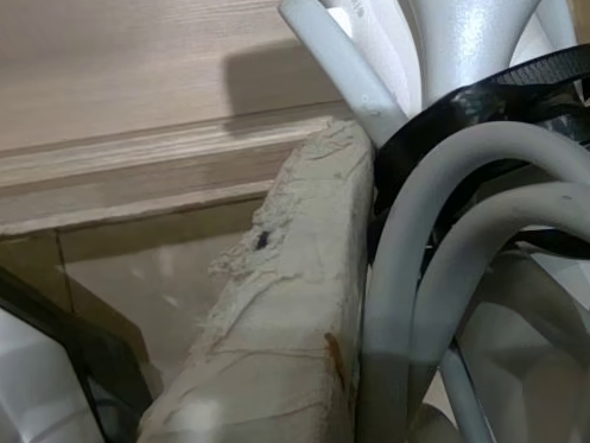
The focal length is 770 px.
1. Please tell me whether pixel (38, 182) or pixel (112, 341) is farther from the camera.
pixel (112, 341)
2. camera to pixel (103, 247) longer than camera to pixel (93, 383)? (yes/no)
Yes.
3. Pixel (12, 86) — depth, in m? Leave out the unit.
0.583
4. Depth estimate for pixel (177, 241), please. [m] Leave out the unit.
0.832
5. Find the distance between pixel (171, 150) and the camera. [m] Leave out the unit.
0.590
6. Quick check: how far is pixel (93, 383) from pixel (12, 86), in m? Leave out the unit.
0.265
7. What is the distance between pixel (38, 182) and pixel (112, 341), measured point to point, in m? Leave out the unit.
0.242
